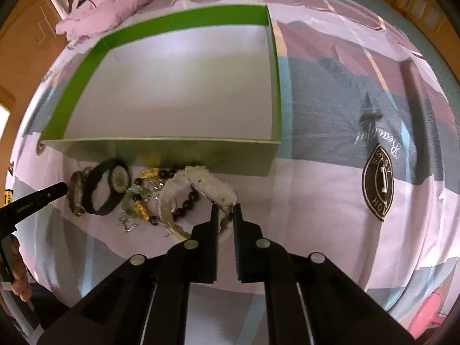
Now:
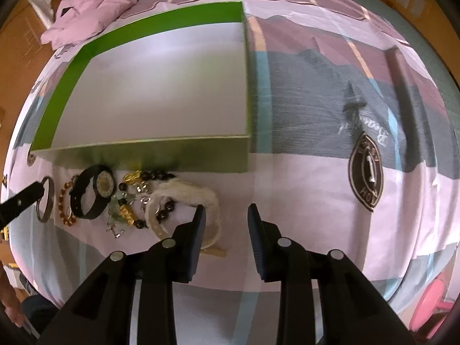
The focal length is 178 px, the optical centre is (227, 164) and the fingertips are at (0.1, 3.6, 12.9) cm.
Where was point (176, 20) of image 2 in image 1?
[198, 19]
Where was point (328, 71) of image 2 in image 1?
[347, 80]
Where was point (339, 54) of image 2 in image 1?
[357, 64]
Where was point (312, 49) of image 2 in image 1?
[332, 57]
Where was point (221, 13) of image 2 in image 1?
[245, 15]
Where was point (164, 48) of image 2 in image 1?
[184, 46]
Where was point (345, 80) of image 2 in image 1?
[363, 90]
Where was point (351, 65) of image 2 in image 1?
[369, 76]
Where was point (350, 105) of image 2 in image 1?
[367, 116]
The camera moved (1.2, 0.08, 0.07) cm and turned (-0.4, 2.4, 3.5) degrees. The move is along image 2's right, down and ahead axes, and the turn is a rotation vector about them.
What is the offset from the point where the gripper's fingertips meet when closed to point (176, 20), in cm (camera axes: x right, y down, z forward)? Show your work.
In image 1: (198, 19)
Lens distortion: too large to triangulate
Depth by eye ≈ 17.8 cm
Right of the camera ≈ -7.0 cm
Down from the camera ≈ -20.0 cm
Offset = (right, down, depth) - fingertips = (-7.0, -20.0, 17.8) - (0.1, 3.6, 12.9) = (-7.1, -23.6, 4.9) cm
Would the fingertips close on that exact spot? no
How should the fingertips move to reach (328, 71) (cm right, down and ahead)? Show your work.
In image 1: (347, 80)
Lens distortion: too large to triangulate
Depth by eye ≈ 17.3 cm
Right of the camera ≈ 12.7 cm
Down from the camera ≈ -11.7 cm
Offset = (right, down, depth) - fingertips = (12.7, -11.7, 17.3) - (0.1, 3.6, 12.9) = (12.6, -15.3, 4.4) cm
Would the fingertips close on that exact spot? no
